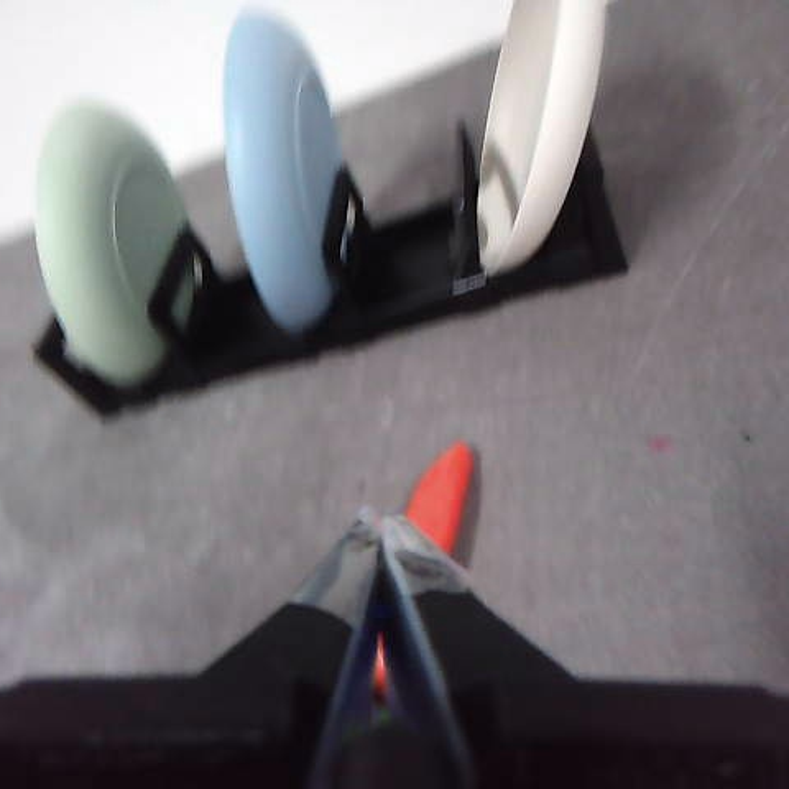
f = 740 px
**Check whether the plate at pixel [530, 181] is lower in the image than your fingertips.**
No.

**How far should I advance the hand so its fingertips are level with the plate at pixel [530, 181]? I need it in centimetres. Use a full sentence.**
The along-axis distance from the fingertips to the plate at pixel [530, 181] works out to 27.6 centimetres.

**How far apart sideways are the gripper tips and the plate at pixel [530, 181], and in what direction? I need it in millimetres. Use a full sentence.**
Lining my fingers up with the plate at pixel [530, 181] takes a sideways move of 77 millimetres right.

